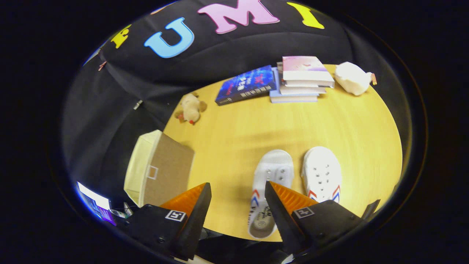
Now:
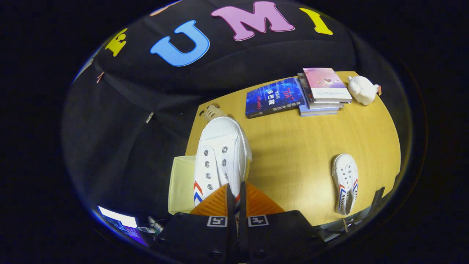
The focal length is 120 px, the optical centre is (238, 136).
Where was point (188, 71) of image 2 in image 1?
[175, 62]
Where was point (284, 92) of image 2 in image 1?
[256, 77]
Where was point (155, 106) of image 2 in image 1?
[144, 94]
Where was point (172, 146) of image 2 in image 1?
hidden
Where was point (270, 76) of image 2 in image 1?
[253, 67]
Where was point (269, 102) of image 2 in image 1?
[239, 87]
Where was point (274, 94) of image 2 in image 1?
[245, 81]
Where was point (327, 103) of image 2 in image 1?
[302, 87]
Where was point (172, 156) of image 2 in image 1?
hidden
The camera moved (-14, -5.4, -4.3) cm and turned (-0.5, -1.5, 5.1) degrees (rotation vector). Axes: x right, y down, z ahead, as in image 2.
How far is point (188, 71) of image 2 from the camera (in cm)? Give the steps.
Same point in image 1: (175, 62)
Lens distortion: too large to triangulate
Depth by eye: about 62.1 cm
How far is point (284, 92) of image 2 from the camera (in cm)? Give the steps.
Same point in image 1: (256, 77)
Lens distortion: too large to triangulate
Depth by eye: about 45.9 cm
